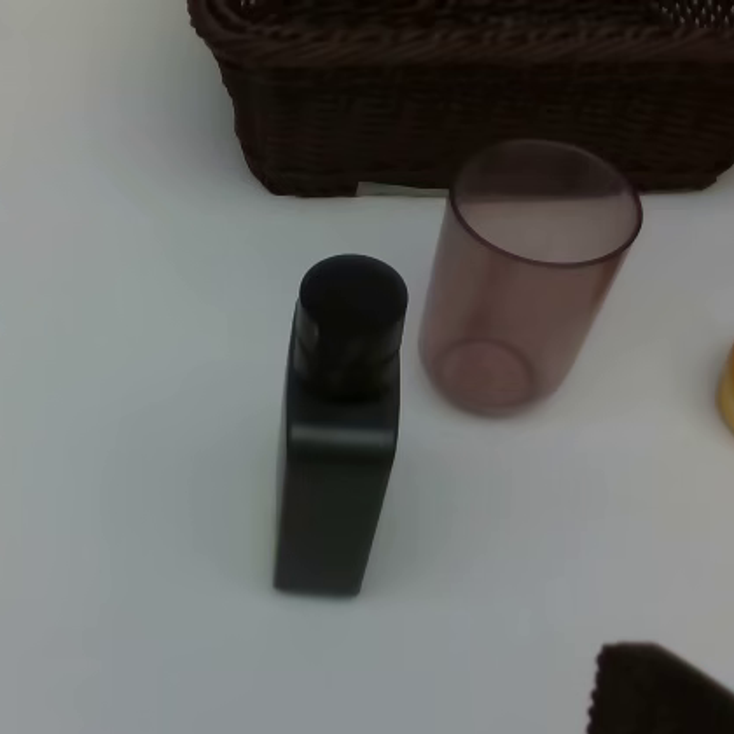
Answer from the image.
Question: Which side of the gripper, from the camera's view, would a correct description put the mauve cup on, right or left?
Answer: Right.

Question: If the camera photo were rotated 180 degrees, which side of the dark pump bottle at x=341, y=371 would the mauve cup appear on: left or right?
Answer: Left.

